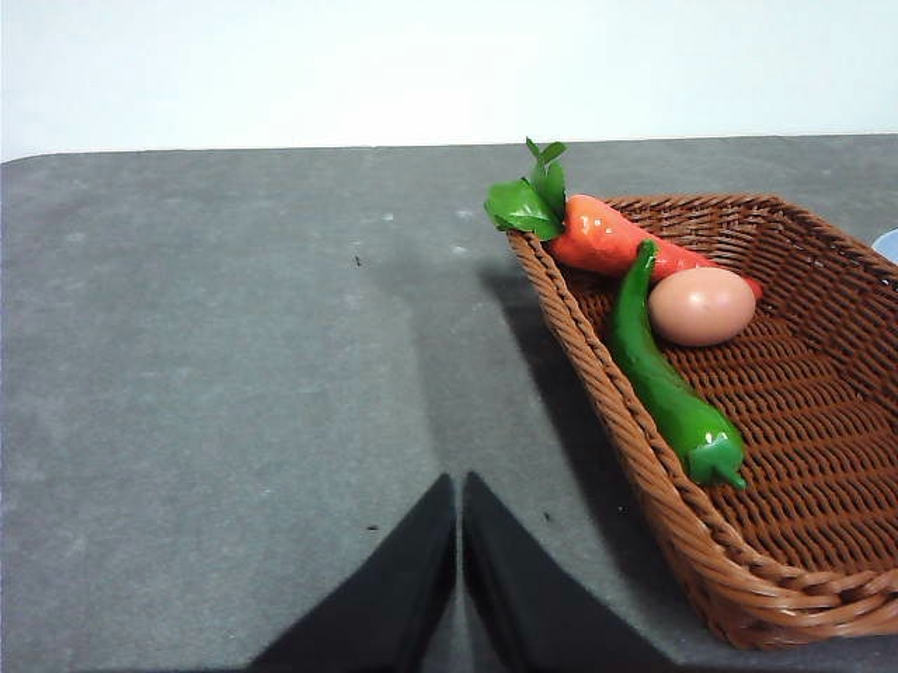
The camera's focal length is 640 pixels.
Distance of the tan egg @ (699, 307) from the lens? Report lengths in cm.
34.3

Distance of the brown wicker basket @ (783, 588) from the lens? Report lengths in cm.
17.4

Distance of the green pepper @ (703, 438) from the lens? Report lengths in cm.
25.2

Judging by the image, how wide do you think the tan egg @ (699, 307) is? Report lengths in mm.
57

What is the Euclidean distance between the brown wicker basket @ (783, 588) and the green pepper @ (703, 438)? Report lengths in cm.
8.4

